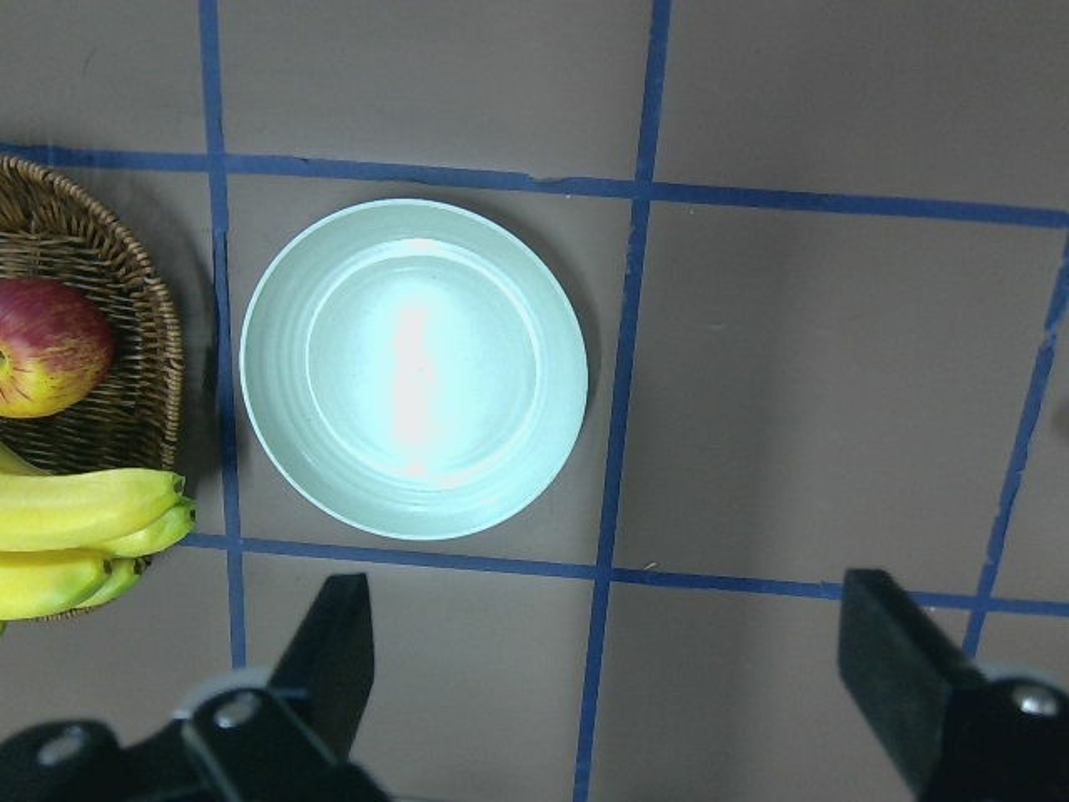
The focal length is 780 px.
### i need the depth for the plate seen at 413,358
Close to 45.4 centimetres.

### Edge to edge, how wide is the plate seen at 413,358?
Looks like 19.6 centimetres.

